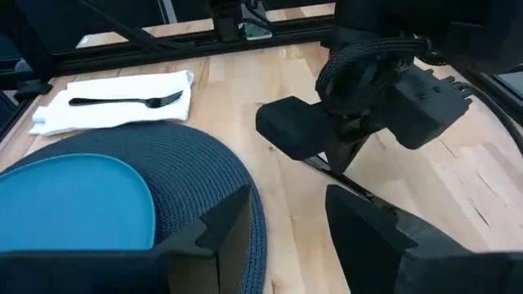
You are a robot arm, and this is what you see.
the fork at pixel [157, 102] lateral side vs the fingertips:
left
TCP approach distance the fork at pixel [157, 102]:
32.4cm
